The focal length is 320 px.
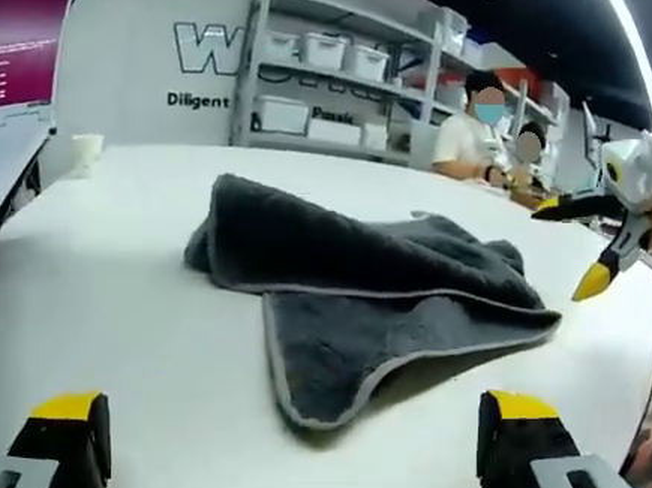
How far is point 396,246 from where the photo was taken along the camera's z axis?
0.892 feet

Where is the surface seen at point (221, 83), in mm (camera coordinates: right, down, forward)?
(-849, -1375, 2331)

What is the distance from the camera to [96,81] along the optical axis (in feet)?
5.721

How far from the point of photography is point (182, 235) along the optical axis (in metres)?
0.335

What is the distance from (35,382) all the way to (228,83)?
2750mm

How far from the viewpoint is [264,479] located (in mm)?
116

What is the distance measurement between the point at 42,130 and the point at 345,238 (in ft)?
0.920

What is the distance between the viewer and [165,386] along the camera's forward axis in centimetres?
15.1

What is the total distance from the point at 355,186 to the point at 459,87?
2.802 metres

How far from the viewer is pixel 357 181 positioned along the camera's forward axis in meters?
0.805

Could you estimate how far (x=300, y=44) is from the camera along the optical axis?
205.5 centimetres

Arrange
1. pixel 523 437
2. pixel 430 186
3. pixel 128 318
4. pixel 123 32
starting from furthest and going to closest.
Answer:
pixel 123 32, pixel 430 186, pixel 128 318, pixel 523 437

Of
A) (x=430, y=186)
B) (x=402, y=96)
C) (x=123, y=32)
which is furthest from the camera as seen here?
(x=402, y=96)

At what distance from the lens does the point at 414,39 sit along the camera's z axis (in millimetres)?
2372

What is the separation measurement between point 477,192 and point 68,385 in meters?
1.392

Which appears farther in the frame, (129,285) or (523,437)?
(129,285)

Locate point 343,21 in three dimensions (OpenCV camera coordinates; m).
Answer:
(0.210, -1.944, 2.283)

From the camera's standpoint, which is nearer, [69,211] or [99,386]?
[99,386]

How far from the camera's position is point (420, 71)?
9.595 ft

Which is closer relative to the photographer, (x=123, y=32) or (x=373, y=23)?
(x=123, y=32)

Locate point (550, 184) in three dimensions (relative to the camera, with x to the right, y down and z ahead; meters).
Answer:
(3.637, -0.977, 4.105)

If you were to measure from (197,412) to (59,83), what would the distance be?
2.733 m

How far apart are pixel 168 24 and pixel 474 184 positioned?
253.1 cm
